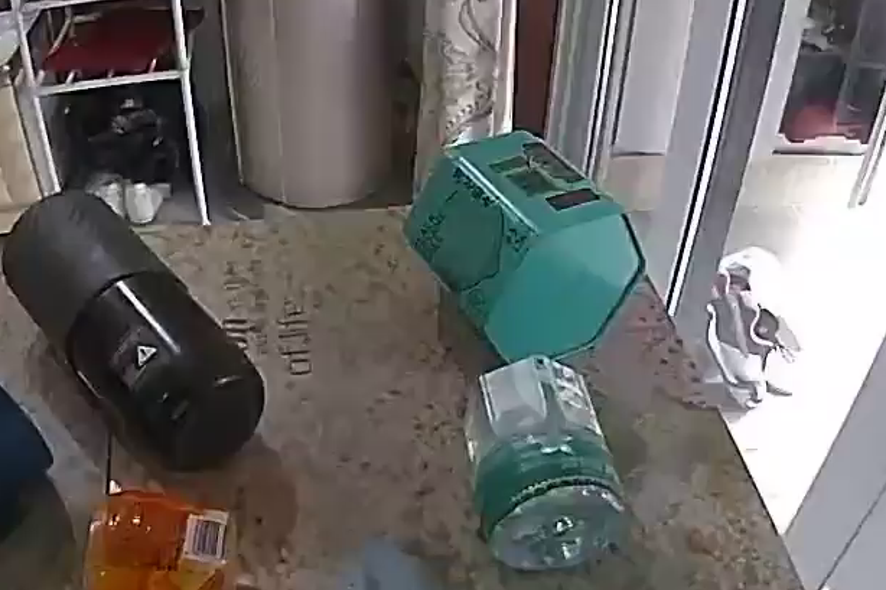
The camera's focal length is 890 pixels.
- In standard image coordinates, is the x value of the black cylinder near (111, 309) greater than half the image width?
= no
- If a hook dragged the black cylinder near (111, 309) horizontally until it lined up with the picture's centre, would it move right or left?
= right
